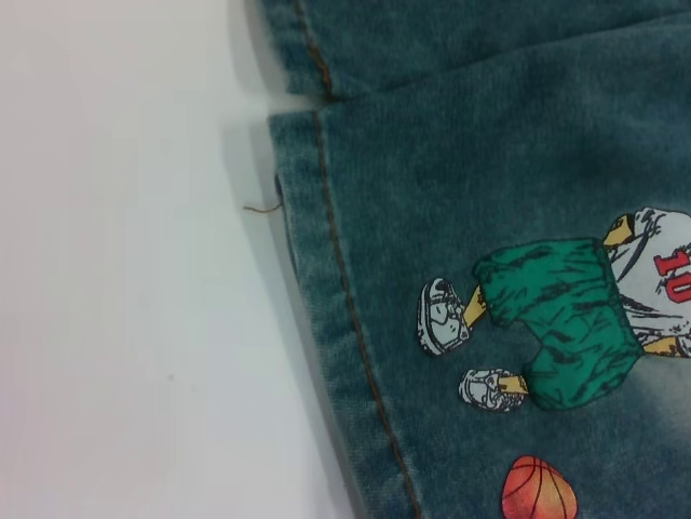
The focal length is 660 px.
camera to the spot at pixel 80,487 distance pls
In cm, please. 18
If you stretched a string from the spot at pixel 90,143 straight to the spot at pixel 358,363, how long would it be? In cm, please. 10
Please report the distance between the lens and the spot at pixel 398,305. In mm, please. 216
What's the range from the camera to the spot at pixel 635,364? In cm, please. 24
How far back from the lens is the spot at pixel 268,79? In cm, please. 22
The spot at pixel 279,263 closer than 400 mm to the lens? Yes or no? Yes.
